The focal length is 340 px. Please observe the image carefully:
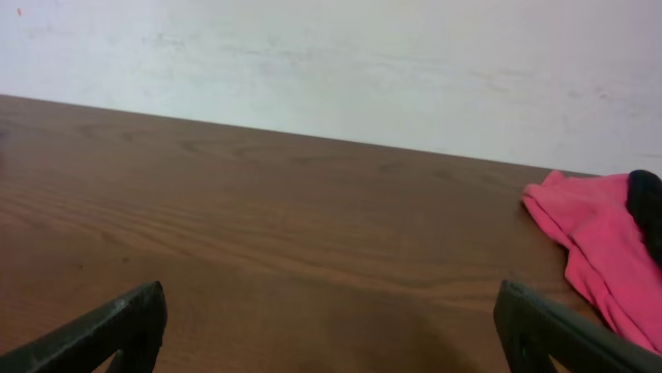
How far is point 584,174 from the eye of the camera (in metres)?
0.57

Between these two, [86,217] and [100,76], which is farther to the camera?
[100,76]

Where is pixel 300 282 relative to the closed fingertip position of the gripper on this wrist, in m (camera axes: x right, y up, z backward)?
(-0.026, -0.058, -0.226)

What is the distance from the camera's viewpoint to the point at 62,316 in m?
0.27

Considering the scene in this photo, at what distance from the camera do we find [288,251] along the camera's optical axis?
1.168 feet

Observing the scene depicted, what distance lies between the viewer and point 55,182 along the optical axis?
1.411ft

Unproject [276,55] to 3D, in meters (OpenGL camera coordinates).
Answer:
(-0.086, 0.217, -0.561)

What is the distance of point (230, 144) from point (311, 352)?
0.40 metres

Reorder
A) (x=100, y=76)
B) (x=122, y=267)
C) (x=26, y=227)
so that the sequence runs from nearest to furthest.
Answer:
(x=122, y=267)
(x=26, y=227)
(x=100, y=76)

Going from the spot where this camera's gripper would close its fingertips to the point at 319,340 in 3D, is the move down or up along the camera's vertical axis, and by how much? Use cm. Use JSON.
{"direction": "down", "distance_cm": 9.0}

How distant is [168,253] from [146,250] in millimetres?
23

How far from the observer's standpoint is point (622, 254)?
33.8 cm

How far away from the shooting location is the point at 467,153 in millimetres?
590

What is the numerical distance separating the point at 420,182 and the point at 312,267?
0.786 ft

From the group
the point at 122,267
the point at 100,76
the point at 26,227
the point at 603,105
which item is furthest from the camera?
the point at 100,76

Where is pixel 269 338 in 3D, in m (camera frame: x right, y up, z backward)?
(-0.047, -0.123, -0.268)

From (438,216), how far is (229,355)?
29.5 centimetres

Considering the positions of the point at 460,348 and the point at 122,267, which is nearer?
the point at 460,348

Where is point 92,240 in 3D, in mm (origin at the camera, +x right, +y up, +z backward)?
(-245, -58, -346)

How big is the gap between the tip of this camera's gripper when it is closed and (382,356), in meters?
0.20

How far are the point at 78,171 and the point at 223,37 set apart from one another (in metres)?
0.30

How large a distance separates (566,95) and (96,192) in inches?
27.00

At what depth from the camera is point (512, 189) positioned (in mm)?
506

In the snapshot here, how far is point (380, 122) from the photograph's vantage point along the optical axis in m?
0.59

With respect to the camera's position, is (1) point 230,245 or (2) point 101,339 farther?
(1) point 230,245

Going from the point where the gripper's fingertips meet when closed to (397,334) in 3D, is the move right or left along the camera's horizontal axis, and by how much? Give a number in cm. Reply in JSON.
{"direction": "right", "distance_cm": 5.8}

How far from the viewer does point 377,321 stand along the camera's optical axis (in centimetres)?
28.9
